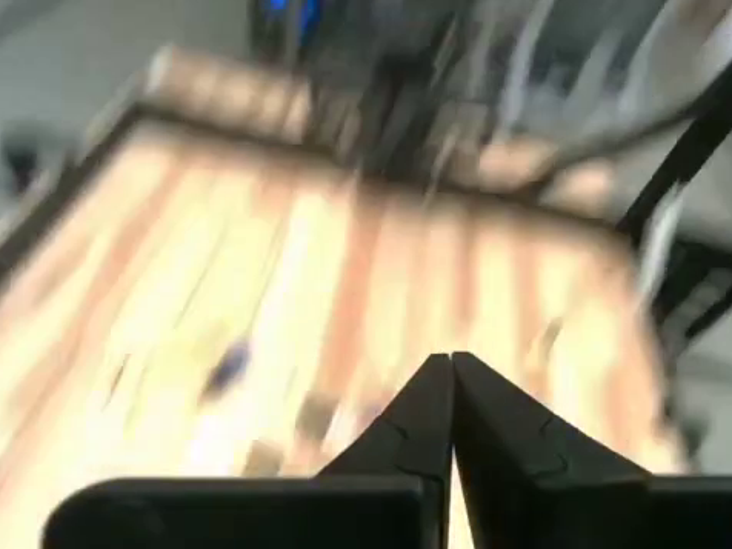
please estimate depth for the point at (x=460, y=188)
About 0.730 metres from the camera.
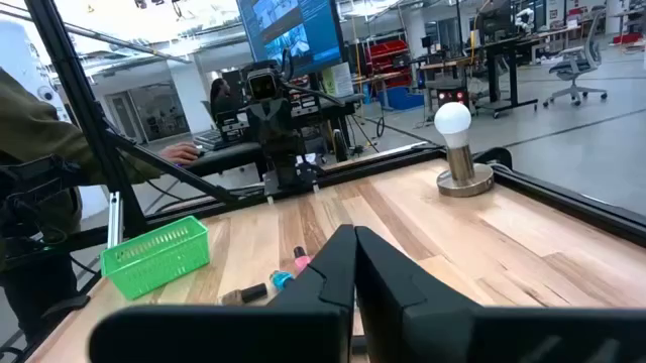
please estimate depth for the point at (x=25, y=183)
About 0.669 metres from the camera.
